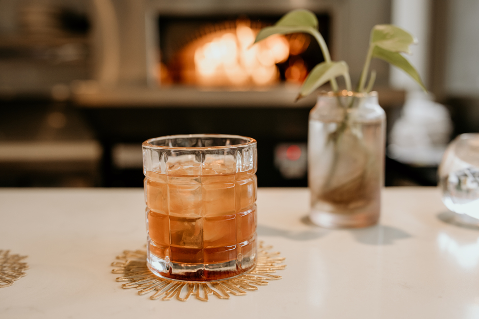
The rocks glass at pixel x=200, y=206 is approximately 7.7 centimetres in width.
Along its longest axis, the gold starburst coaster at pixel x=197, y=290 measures 11.4 centimetres.
